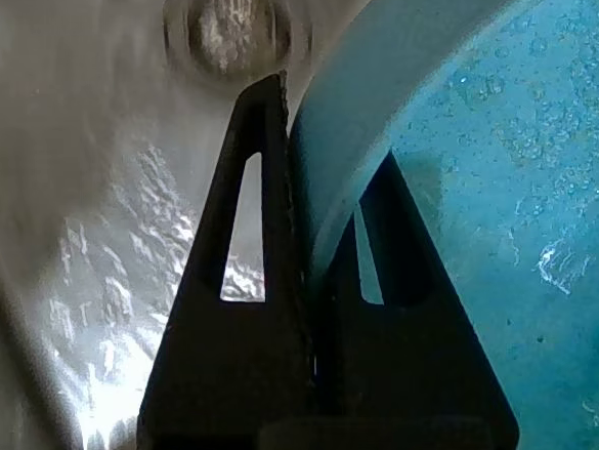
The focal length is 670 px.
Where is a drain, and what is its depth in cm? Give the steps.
Location: (239, 23)
Edges: (185, 13), (289, 48)
Apparent span = sqrt((289 - 185)^2 + (48 - 13)^2) = 110 px
True span ≈ 8.8 cm
Distance = focal length * true span / apparent span = 670 * 8.8 / 110 = 53.6 cm
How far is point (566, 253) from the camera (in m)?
0.15
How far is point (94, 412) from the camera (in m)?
0.44
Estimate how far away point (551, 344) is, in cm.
14.6
